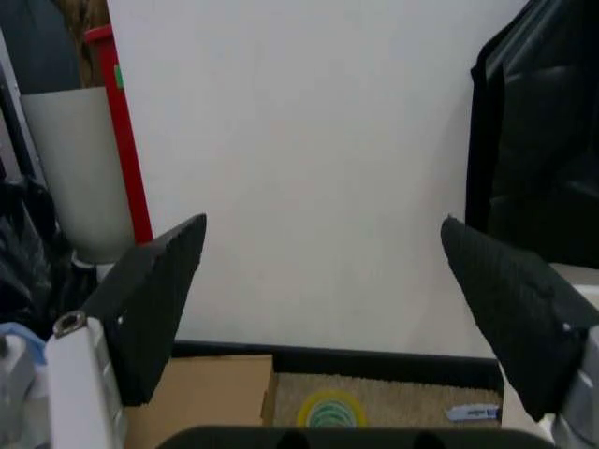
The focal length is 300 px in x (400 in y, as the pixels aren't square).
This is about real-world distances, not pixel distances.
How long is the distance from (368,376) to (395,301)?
0.14 m

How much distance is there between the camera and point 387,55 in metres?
0.48

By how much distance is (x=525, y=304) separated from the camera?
8.1cm

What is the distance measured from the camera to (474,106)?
18.63 inches

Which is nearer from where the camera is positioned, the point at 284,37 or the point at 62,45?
the point at 284,37

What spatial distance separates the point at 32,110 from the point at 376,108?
0.90m

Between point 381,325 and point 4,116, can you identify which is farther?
point 4,116

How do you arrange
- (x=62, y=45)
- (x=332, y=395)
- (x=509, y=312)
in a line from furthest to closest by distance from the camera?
(x=62, y=45) → (x=332, y=395) → (x=509, y=312)

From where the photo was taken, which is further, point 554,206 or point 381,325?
point 381,325

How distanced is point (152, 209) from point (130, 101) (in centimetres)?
16.3

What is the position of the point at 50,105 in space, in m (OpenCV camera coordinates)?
(-0.657, -0.238, 0.783)

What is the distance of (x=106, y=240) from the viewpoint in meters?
0.92

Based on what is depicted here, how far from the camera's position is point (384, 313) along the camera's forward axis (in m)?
0.61

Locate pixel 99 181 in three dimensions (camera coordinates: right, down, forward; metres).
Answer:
(-0.576, -0.097, 0.860)

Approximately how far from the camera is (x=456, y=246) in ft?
0.36

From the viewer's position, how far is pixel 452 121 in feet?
1.61

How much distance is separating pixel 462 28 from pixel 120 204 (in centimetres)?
92.2

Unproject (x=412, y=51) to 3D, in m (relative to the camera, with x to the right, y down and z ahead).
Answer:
(0.176, -0.205, 0.475)

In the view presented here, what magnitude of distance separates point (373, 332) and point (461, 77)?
1.258ft

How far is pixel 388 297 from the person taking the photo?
1.953 feet

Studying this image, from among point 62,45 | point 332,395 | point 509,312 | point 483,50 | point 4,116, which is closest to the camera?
point 509,312

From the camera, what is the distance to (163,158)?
1.961 ft

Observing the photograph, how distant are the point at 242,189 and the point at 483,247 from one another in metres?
0.52
